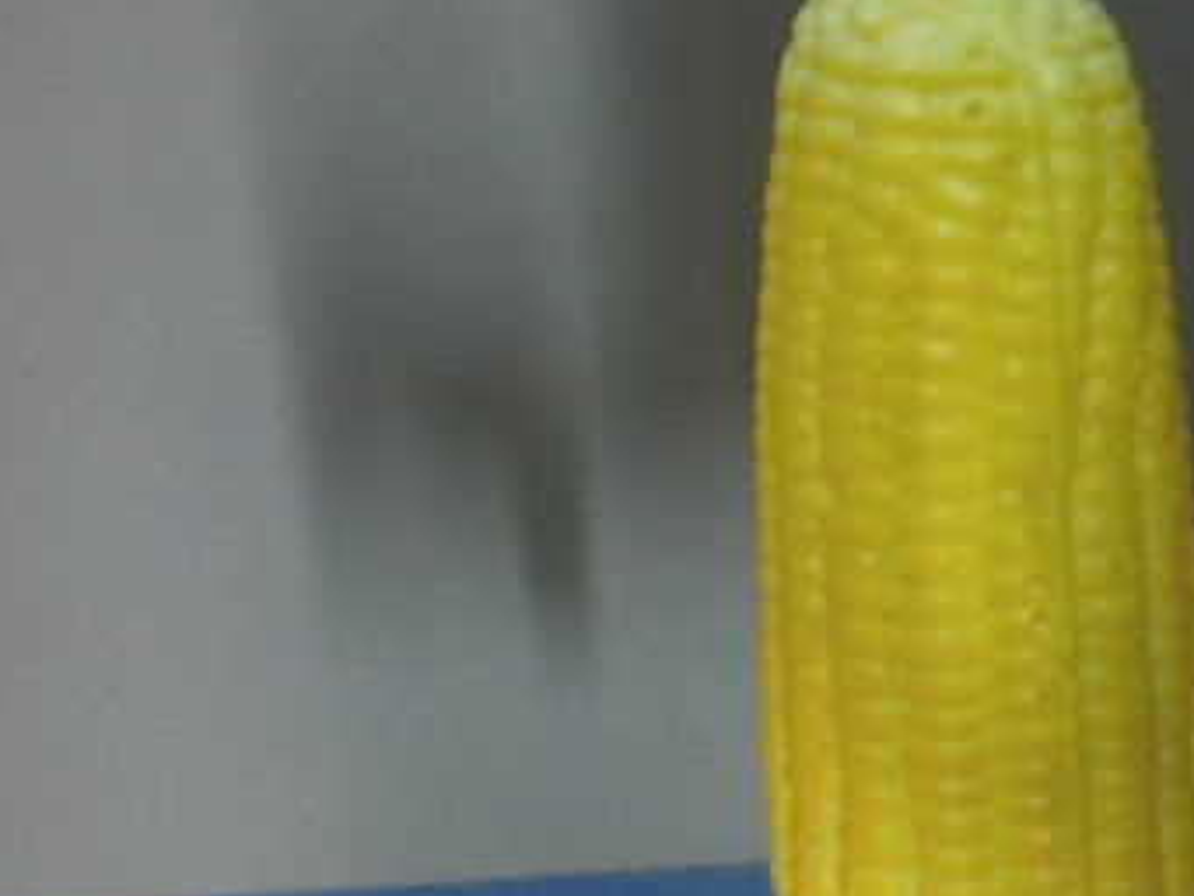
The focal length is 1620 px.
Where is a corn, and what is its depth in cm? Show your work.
Position in the image: (985, 596)
Edge pixels: (757, 462), (1183, 440)
Span in the image = sqrt((1183 - 757)^2 + (462 - 440)^2) = 427 px
Actual span: about 4.5 cm
Depth = focal length * actual span / span in the image = 1620 * 4.5 / 427 = 17.1 cm
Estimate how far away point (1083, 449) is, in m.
0.16
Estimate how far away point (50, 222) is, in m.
0.20
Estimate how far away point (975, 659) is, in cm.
16.1
